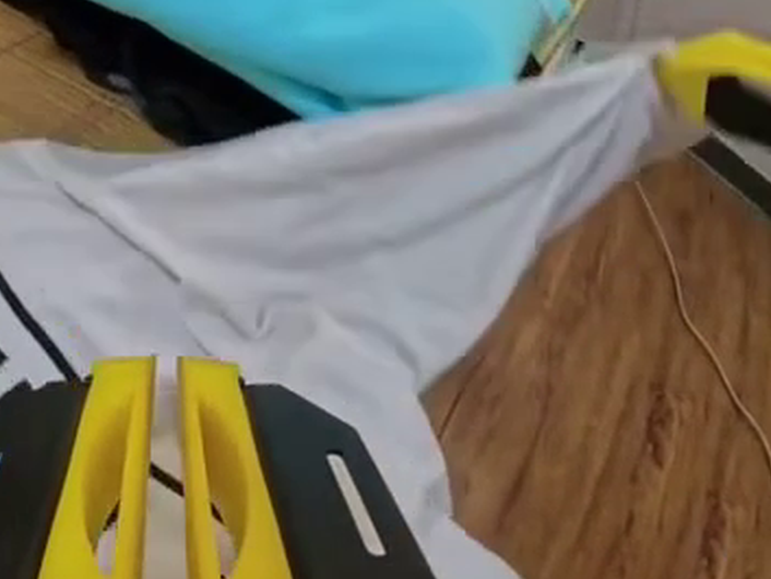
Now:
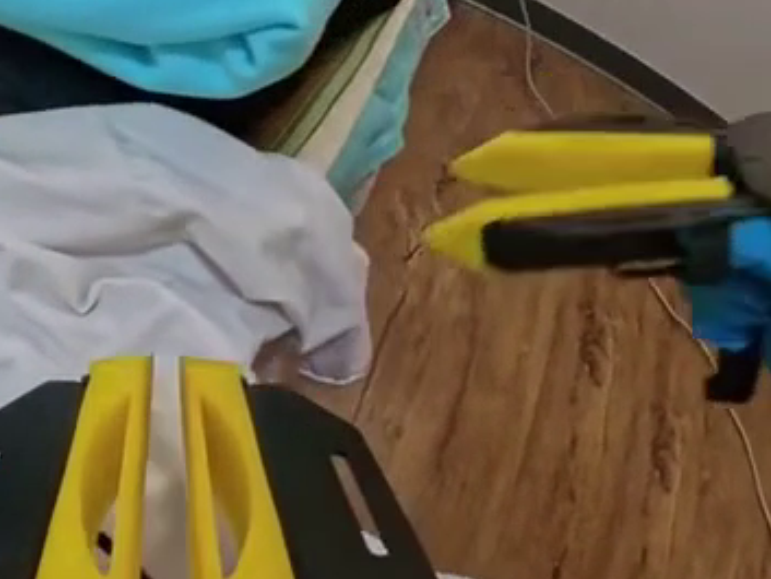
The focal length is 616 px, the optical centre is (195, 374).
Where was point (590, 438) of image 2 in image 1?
[646, 517]
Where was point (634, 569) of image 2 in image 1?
out of view
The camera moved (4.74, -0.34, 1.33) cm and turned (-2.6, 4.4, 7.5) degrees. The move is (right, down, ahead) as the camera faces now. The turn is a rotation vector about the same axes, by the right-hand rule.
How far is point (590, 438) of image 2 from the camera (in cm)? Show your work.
Same point in image 1: (646, 517)
Lens distortion: too large to triangulate
Depth by eye ~ 87.8 cm
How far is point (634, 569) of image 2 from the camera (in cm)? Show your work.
Same point in image 1: out of view, so can't triangulate
Depth by eye ~ 80.7 cm
